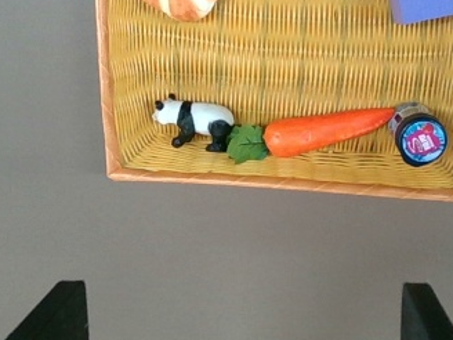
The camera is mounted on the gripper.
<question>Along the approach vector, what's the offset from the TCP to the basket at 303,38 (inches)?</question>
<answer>About 17.1in along the axis.</answer>
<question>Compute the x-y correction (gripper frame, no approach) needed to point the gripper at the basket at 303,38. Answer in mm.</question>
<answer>Go 37mm to the right and 106mm up.</answer>
